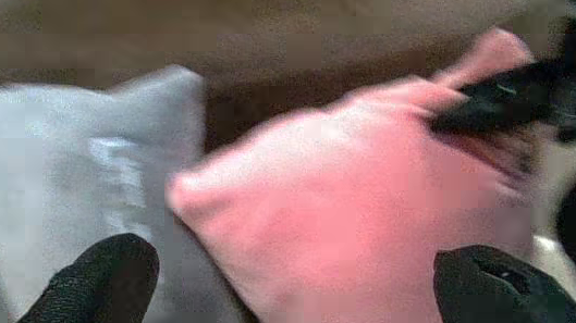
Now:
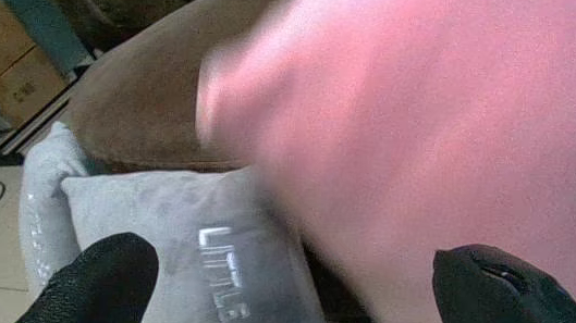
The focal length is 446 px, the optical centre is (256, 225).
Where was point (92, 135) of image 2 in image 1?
out of view
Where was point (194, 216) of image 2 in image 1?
[90, 129]
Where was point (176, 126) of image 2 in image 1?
[80, 48]
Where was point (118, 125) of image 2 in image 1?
[14, 46]
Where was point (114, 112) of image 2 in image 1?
[11, 31]
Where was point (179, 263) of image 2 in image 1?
[71, 178]
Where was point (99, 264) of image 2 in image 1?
on the gripper
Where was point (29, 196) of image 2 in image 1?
out of view
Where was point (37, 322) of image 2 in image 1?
on the gripper
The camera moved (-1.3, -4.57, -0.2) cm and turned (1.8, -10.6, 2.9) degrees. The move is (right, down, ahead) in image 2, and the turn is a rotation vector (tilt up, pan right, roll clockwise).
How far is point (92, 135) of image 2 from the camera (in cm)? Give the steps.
In image 1: out of view, so can't triangulate
Depth by eye ≈ 52.9 cm
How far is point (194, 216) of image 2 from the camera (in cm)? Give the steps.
In image 1: (90, 129)
Lens distortion: small
Corrected for the turn = (90, 129) rotated by (-1.8, 10.6, -2.9) degrees = (176, 154)
Disparity in y = 154 - 216 = -62 px
Pixels from centre = 154 - 225 = -71 px
Depth = (focal length × move down - pixels from centre × move ahead) / disparity = (446 × (-4.57) - (-71) × (-0.2)) / (-62) = (-2038.22 - 14.2) / (-62) = -2052.42 / (-62) = 33.1 cm
